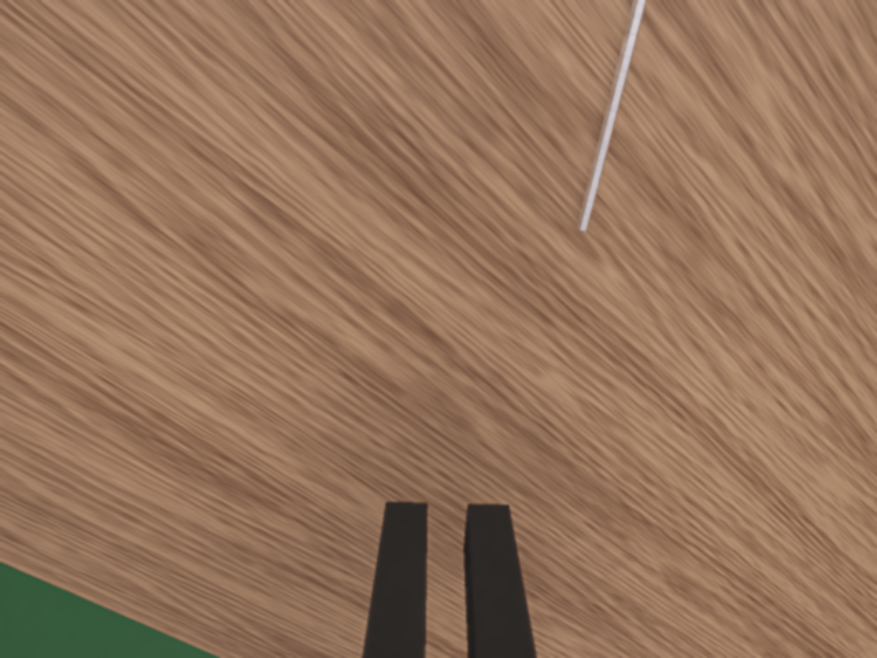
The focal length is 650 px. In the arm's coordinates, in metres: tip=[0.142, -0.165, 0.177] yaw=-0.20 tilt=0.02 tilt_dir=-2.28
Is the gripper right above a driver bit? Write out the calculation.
Driver bit: at (611, 111)
Where the gripper would land: (446, 252)
Gap right in the picture ≈ 0.040 m
Gap up in the picture ≈ 0.045 m
Picture right, in the arm's axes = (cos(yaw), sin(yaw)) = (cos(-0.20), sin(-0.20)) = (0.980, -0.199)
Picture up, in the arm's axes = (-sin(yaw), cos(yaw)) = (0.199, 0.980)
Move = gap right × picture right + gap up × picture up = 0.040 × (0.980, -0.199) + 0.045 × (0.199, 0.980) = (0.048, 0.036) m
New position = tip + move = (0.142, -0.165) + (0.048, 0.036) = (0.190, -0.129) m
Length of the move = √(0.048² + 0.036²) = 0.060 m
Lined up (within 0.02 m)? 0.060 ≥ 0.02, so no
